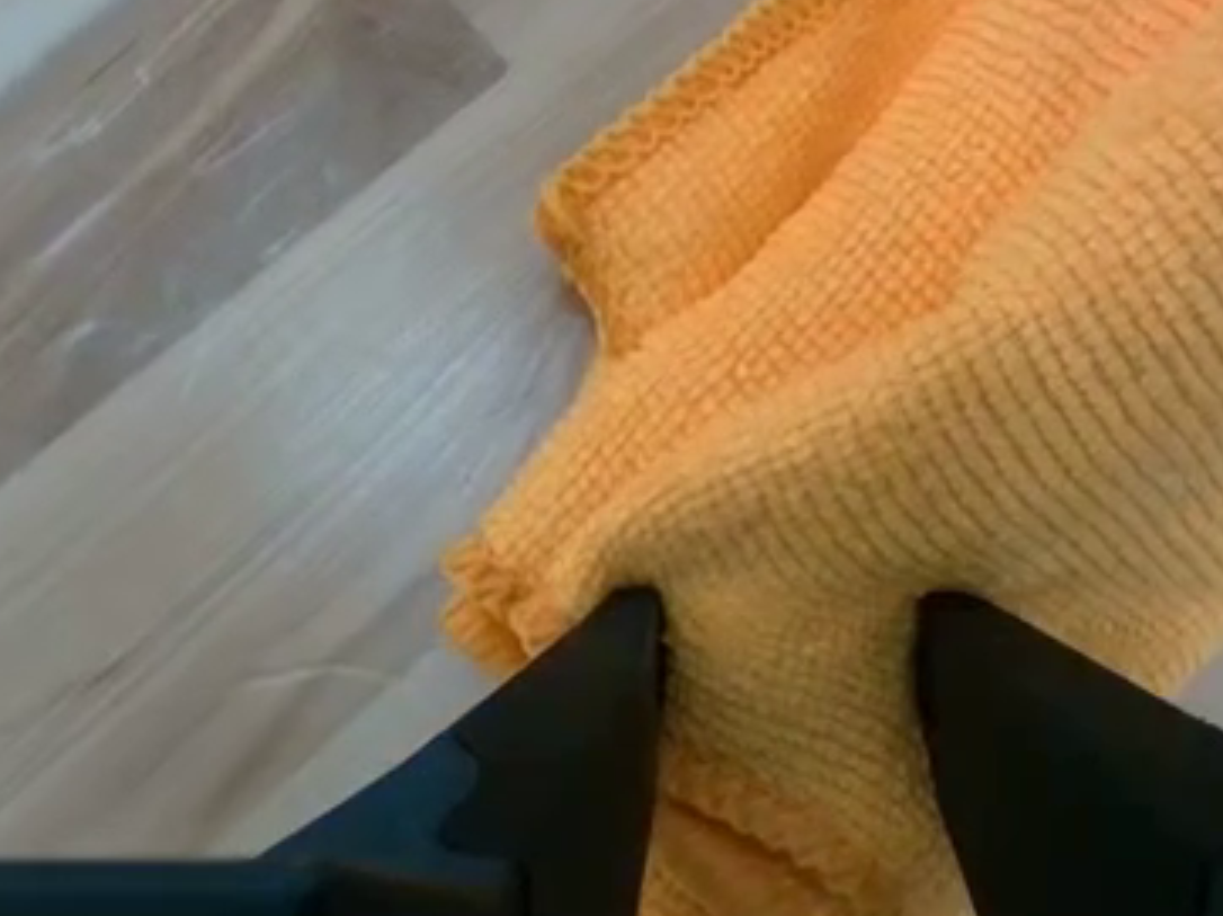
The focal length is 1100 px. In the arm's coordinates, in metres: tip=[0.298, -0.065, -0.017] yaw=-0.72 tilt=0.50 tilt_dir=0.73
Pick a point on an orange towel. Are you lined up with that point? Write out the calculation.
Orange towel: pixel (1032, 241)
Spot straight below the gripper: (779, 641)
Offset right in the image ≈ 0.019 m
Offset up in the image ≈ 0.034 m
Image right, in the arm's axes = (cos(yaw), sin(yaw)) = (cos(-0.72), sin(-0.72)) = (0.752, -0.659)
Image up, in the arm's axes = (-sin(yaw), cos(yaw)) = (0.659, 0.752)
Move = offset right · image right + offset up · image up = 0.019 · (0.752, -0.659) + 0.034 · (0.659, 0.752) = (0.037, 0.013) m
Goal = tip + move = (0.298, -0.065) + (0.037, 0.013) = (0.335, -0.052) m
Distance to move = √(0.037² + 0.013²) = 0.039 m
Lined up (within 0.02 m)? 0.039 ≥ 0.02, so no
